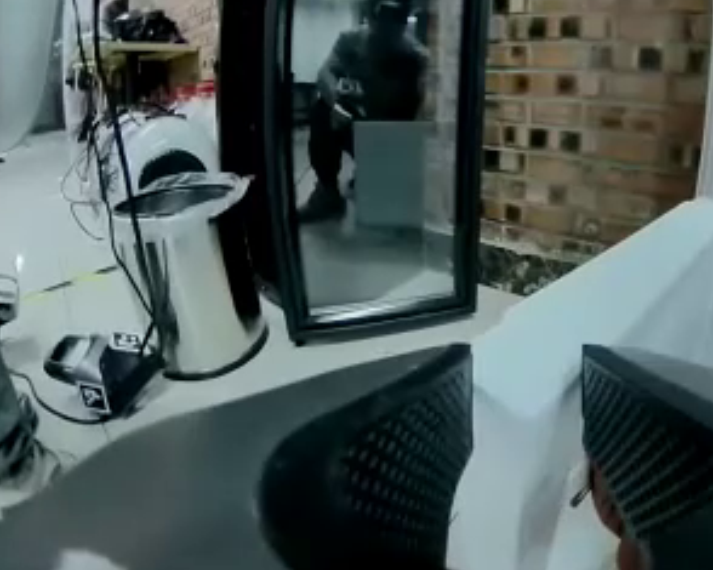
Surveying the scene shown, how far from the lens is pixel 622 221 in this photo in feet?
1.939

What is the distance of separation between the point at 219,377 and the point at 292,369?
0.447 ft

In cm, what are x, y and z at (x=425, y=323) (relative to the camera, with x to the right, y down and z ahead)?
(13.9, 8.4, 79.0)

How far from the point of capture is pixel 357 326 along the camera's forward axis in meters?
0.772

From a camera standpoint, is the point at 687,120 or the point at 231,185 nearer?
the point at 687,120

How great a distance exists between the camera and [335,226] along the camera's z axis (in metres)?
0.707

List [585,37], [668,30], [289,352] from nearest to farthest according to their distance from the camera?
1. [668,30]
2. [585,37]
3. [289,352]

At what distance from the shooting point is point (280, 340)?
824mm

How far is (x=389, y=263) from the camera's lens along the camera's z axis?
75.5 centimetres

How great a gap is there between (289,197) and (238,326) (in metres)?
0.272

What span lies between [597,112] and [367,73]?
451 mm

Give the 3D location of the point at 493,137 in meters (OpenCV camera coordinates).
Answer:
(0.291, -0.326, 0.735)

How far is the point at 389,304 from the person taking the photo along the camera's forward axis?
78.1cm

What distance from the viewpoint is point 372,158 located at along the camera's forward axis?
651mm

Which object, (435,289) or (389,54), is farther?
(435,289)

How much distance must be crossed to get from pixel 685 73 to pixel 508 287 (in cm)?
62.6

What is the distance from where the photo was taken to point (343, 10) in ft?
1.717

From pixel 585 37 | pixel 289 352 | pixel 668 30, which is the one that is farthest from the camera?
pixel 289 352

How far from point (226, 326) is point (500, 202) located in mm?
621

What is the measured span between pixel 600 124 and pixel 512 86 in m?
0.216

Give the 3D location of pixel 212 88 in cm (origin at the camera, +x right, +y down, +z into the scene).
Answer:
(-62.4, -71.7, 139.6)

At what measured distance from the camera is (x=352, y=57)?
1.847ft

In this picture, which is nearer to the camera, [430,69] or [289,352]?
[430,69]
